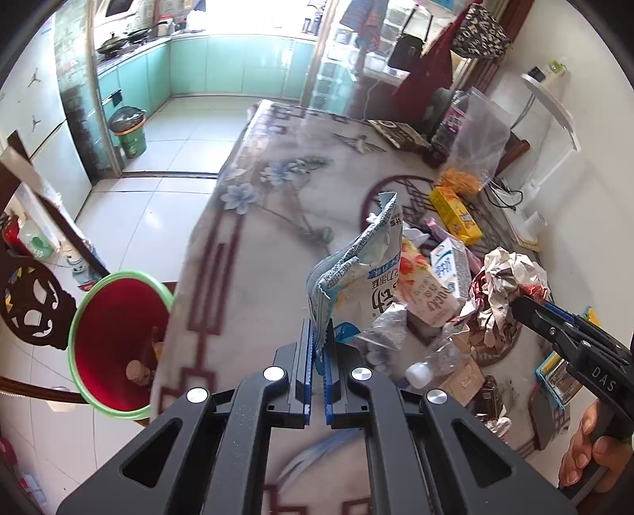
Q1. what depth is the spot at pixel (512,330) at
A1. About 13.6 cm

Q2. What's the distance from my viewpoint to the spot at pixel (445,401)?
A2. About 6.1 cm

Q3. The spot at pixel (481,115) is how far from the camera?
A3. About 38.6 cm

Q4. Distance of the spot at pixel (264,64) relative to the spot at pixel (499,271)?
A4. About 259.6 cm

Q5. does the spot at pixel (264,64) sit closer to the lens than the spot at pixel (153,294) does
Yes or no?
A5. No

Q6. How far are the spot at pixel (445,401) and the spot at pixel (481,115) from each other?
A6. About 61.0 cm

